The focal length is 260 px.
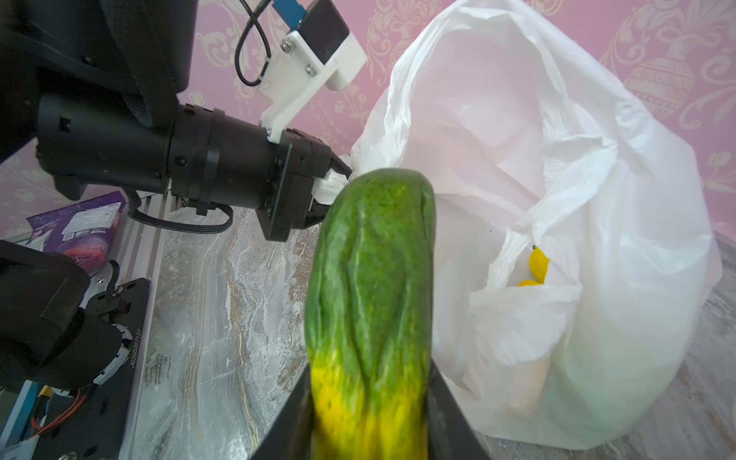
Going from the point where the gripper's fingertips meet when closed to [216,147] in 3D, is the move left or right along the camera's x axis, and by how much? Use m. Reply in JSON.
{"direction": "left", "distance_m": 0.094}

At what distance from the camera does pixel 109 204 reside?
1.499 feet

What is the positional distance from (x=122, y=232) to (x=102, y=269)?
0.308ft

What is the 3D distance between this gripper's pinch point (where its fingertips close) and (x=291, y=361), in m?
0.224

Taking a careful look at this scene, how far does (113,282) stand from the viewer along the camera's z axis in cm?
35.7

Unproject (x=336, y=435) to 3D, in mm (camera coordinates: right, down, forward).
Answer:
(-8, 49, 63)

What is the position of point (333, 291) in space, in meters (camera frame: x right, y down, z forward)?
(-0.010, 0.018, 0.073)

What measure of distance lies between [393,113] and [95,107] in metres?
0.166

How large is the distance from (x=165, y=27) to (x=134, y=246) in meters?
0.436

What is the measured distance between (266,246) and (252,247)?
0.022m

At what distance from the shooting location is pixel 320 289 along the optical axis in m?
0.074

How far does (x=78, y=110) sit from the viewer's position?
128mm

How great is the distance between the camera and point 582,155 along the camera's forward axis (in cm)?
17.9

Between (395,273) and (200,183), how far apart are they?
0.149m

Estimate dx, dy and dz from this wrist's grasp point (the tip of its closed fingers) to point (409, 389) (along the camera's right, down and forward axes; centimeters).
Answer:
(1.1, -1.1, -2.8)

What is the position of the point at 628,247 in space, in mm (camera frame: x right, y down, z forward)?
(175, 15, 174)

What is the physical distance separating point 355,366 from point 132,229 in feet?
1.814

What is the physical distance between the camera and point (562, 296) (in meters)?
0.132

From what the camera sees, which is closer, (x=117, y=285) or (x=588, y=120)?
(x=588, y=120)

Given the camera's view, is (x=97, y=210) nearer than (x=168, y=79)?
No

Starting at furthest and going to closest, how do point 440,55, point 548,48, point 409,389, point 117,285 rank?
point 117,285, point 440,55, point 548,48, point 409,389

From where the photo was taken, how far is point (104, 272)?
36.7 centimetres

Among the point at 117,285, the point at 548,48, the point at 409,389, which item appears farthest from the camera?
the point at 117,285

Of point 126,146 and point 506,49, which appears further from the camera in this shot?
point 506,49

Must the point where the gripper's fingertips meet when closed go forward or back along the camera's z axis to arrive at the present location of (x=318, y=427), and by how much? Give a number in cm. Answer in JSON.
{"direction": "back", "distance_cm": 2.8}

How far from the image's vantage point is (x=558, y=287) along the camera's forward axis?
0.135 m

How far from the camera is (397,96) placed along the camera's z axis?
0.180 meters
